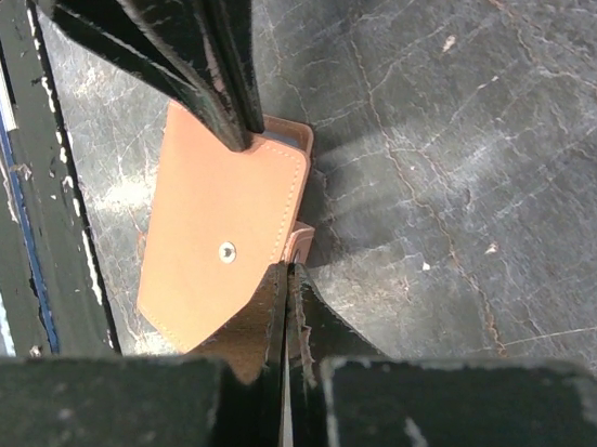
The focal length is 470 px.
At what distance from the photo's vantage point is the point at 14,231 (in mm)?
321

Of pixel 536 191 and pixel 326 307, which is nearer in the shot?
pixel 326 307

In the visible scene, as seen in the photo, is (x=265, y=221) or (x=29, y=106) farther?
(x=29, y=106)

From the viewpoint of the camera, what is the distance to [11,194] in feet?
1.042

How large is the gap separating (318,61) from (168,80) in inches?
2.40

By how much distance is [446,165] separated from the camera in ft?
0.548

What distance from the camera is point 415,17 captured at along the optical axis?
167mm

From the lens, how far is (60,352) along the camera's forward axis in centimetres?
30.8

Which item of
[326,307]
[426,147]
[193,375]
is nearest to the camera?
[193,375]

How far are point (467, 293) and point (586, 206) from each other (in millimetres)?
48

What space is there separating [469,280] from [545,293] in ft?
0.079

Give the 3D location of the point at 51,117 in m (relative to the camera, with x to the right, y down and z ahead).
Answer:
(-0.156, -0.067, 0.291)

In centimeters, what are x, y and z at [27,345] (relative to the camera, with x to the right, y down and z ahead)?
(-19.0, 8.6, 32.4)

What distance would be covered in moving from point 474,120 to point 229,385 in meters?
0.147

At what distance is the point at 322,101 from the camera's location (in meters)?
0.191

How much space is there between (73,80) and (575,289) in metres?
0.278

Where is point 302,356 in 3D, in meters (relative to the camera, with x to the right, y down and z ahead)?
(0.001, 0.022, 0.077)

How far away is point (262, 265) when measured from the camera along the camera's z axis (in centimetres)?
18.8

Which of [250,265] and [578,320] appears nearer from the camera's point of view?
[578,320]

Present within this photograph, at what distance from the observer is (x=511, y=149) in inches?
6.12

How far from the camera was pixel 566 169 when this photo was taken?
5.81 inches

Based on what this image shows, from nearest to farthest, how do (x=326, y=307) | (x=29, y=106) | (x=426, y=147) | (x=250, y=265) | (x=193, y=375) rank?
(x=193, y=375) < (x=326, y=307) < (x=426, y=147) < (x=250, y=265) < (x=29, y=106)

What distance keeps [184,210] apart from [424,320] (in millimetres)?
112
